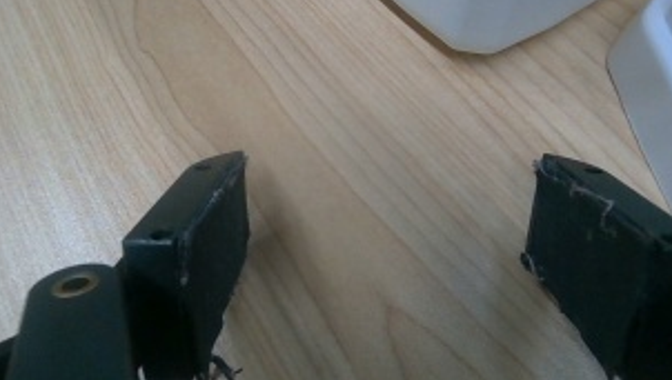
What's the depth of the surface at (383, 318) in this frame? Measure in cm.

Roughly 10.0 centimeters from the viewpoint.

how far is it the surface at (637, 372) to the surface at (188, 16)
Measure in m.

I'd say 0.135 meters.

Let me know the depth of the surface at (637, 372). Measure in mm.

It's about 69 millimeters away.

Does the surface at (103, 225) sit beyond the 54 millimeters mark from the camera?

yep

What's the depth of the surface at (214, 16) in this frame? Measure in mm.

Roughly 140 millimeters from the viewpoint.

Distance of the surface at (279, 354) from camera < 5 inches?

yep

